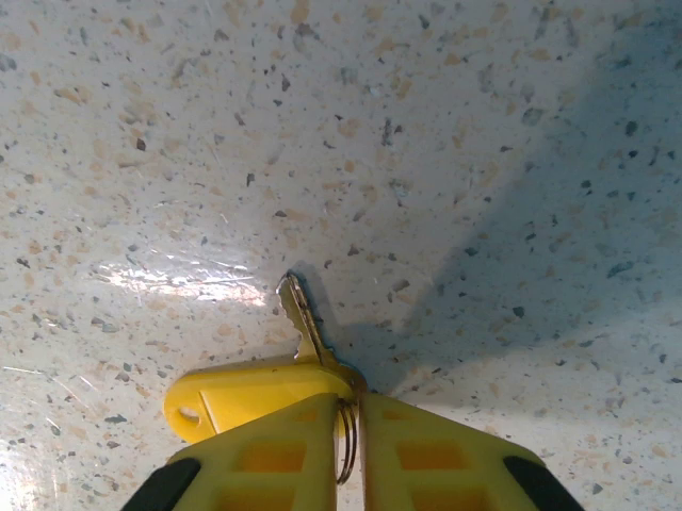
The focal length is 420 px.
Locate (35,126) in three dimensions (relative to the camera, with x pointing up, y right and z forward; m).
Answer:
(0.026, -0.060, 0.080)

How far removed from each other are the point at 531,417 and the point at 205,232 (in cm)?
8.6

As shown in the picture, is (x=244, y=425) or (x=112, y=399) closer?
(x=244, y=425)

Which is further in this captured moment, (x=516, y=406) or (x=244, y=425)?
(x=516, y=406)

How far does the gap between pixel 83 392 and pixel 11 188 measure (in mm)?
52

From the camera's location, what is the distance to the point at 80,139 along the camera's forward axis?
0.081 m

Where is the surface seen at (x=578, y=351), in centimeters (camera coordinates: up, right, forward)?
(-2.0, 5.2, 9.2)

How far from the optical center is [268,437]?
0.233 feet

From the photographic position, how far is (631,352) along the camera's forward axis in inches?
3.58

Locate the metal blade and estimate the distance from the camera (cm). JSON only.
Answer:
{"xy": [302, 319], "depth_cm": 9.2}

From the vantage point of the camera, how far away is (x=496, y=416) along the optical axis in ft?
0.326

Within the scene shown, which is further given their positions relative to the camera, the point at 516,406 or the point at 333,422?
the point at 516,406

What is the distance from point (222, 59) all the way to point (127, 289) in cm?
5.3

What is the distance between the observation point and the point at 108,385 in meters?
0.103

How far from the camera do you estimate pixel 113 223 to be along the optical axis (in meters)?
0.087

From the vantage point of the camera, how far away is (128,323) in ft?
0.314

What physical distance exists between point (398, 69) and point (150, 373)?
0.088m

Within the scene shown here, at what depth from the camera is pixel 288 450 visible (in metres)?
0.071

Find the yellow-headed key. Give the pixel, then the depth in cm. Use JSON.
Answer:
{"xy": [240, 399], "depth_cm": 9.8}
